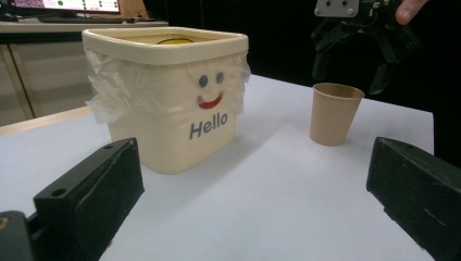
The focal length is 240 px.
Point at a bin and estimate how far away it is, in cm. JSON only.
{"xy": [169, 73], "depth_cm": 22.7}
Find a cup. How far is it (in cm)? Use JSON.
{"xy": [325, 121], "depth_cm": 34.1}
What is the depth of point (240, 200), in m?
0.250
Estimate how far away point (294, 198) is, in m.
0.256
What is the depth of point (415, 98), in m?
0.774
